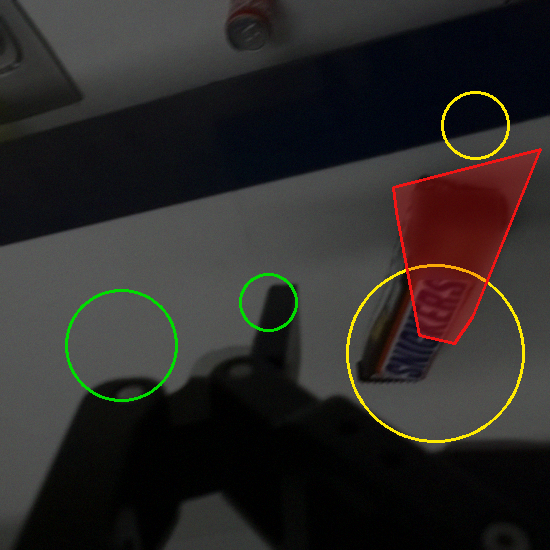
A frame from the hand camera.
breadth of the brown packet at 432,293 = 1.2 inches.
